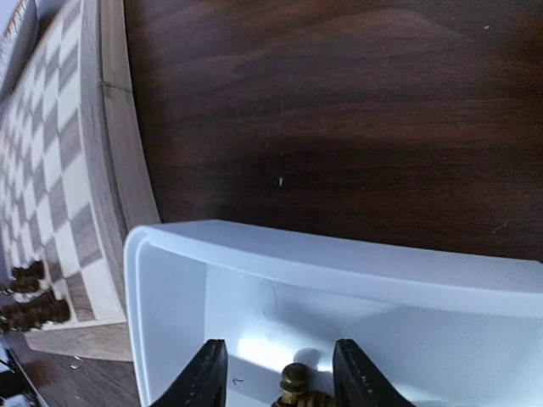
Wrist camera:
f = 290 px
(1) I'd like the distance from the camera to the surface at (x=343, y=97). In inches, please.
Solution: about 3.8 inches
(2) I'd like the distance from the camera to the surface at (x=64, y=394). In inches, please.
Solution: about 9.4 inches
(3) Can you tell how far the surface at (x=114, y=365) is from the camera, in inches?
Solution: about 6.6 inches
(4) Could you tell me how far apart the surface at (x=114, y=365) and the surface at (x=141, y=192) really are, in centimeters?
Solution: about 14.5 centimeters
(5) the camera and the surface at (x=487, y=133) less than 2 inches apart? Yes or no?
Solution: no
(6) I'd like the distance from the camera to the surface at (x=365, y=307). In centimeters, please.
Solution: about 9.2 centimeters
